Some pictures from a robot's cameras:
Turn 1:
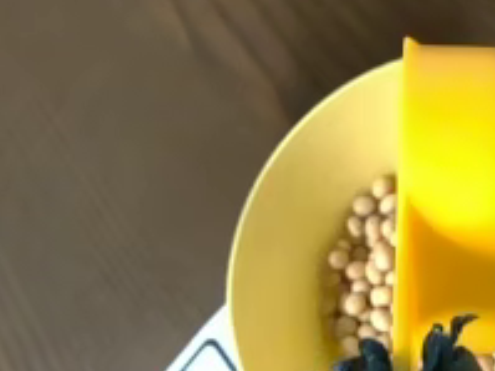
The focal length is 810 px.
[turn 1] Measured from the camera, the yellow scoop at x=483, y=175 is 5.3 inches away.
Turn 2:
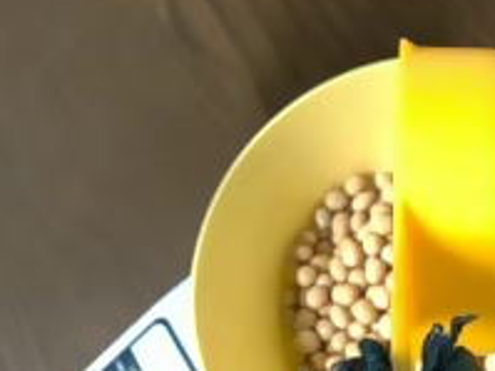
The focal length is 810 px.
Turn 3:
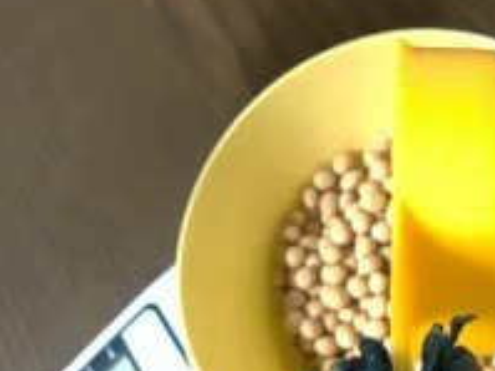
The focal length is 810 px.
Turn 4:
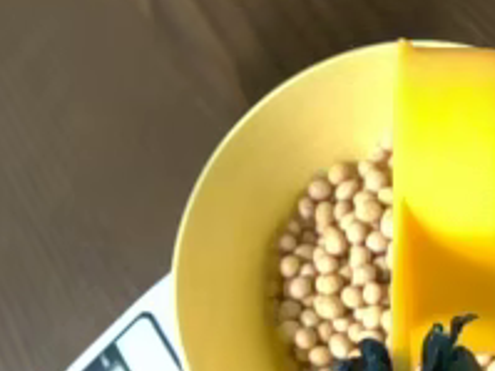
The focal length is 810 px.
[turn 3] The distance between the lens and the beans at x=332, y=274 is 9.3 inches.
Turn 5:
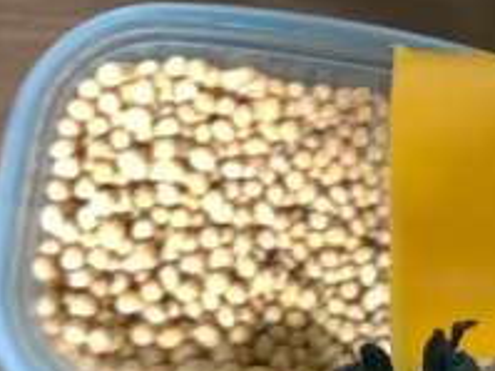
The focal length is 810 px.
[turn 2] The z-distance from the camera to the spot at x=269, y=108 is 13.6 inches.
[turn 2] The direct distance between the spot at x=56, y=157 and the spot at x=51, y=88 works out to 1.6 inches.
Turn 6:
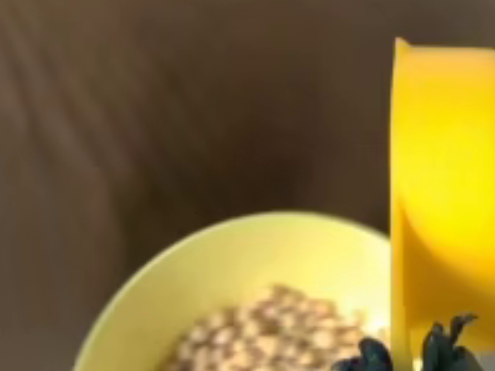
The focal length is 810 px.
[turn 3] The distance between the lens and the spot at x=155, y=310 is 11.6 inches.
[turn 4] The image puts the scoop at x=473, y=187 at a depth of 5.2 inches.
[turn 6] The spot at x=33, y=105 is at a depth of 16.5 inches.
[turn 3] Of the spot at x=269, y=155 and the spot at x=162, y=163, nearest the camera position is the spot at x=269, y=155.
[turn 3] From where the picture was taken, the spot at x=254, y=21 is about 14.0 inches away.
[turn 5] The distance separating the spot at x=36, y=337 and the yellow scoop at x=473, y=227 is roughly 5.2 inches.
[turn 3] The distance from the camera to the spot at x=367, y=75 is 9.1 inches.
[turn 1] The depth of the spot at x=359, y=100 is 9.2 inches.
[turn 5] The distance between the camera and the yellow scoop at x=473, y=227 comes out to 5.2 inches.
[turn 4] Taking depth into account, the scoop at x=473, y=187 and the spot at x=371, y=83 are 4.1 inches apart.
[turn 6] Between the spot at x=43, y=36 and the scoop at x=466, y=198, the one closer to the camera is the scoop at x=466, y=198.
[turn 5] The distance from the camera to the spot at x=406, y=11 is 12.2 inches.
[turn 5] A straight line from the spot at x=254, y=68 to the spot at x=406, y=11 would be 3.7 inches long.
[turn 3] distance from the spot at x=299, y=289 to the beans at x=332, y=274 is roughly 0.5 inches
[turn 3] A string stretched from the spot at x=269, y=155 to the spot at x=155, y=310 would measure 3.3 inches.
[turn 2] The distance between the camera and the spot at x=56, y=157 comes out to 15.1 inches.
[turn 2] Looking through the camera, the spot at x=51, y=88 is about 15.9 inches away.
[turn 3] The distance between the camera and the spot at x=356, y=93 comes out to 9.3 inches.
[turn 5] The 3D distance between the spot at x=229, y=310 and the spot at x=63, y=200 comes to 2.2 inches.
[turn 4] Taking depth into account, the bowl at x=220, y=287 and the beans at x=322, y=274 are 1.2 inches apart.
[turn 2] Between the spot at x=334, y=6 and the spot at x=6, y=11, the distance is 7.3 inches.
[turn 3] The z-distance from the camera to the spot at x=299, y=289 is 9.5 inches.
